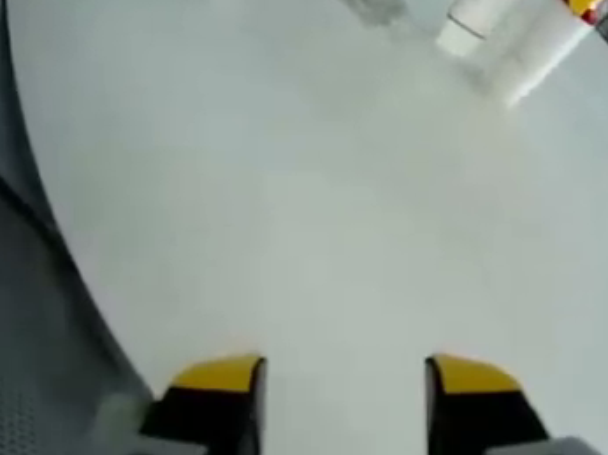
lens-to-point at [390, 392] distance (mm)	160
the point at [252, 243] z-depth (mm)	174
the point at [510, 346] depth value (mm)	187
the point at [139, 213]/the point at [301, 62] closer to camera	point at [139, 213]
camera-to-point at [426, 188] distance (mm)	218
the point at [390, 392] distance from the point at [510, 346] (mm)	85
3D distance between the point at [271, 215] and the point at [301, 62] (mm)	120
